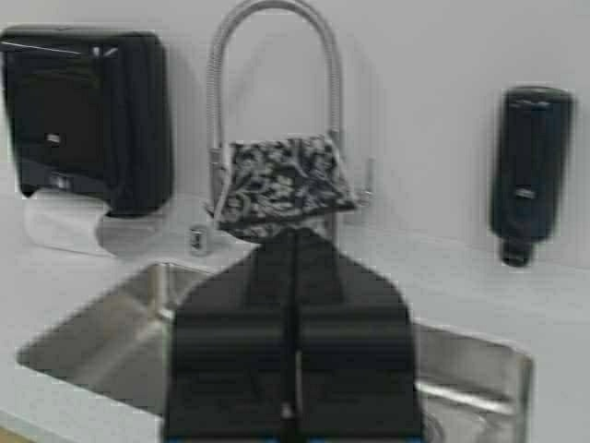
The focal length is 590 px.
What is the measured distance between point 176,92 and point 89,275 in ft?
1.216

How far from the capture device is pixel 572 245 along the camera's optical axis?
0.915m

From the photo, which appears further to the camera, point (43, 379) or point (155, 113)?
point (155, 113)

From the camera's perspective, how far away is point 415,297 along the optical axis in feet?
3.319

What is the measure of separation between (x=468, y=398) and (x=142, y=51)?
783 millimetres

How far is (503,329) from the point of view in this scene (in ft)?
3.057

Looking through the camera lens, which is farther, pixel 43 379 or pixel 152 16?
pixel 152 16

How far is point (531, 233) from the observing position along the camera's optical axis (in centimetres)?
84.9

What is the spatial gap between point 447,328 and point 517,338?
0.107 meters

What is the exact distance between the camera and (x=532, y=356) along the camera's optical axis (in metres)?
0.869

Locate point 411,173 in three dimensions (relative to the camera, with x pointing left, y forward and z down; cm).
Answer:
(-15.0, 98.0, -5.9)

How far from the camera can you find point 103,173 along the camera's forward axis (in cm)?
103.4

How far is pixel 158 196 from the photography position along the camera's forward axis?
1.100m

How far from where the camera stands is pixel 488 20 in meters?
0.859

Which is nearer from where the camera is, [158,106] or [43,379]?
[43,379]

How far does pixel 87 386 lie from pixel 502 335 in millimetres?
661

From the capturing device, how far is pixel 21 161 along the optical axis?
3.602 ft

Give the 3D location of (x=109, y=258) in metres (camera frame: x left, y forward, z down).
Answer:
(0.397, 1.112, 0.093)

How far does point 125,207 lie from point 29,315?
24.1cm

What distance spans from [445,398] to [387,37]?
57.8 cm

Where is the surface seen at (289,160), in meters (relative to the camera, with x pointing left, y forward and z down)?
(0.048, 0.924, -0.077)
